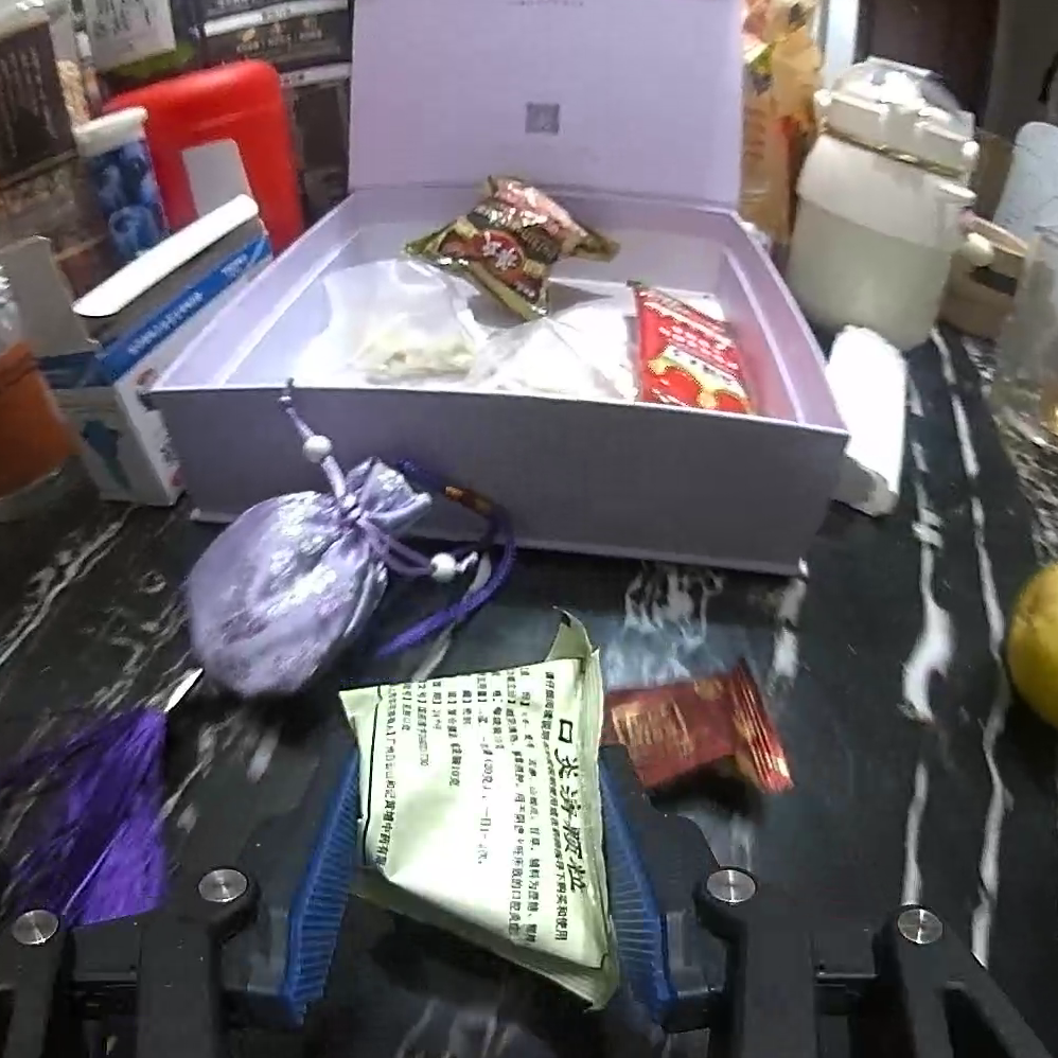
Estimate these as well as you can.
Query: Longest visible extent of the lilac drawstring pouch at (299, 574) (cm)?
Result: 7.7 cm.
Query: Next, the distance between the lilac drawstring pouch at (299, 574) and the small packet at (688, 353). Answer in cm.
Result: 18.6 cm or so.
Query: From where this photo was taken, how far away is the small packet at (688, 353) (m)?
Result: About 0.252 m.
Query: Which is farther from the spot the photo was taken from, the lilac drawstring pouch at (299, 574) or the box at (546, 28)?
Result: The box lies farther out.
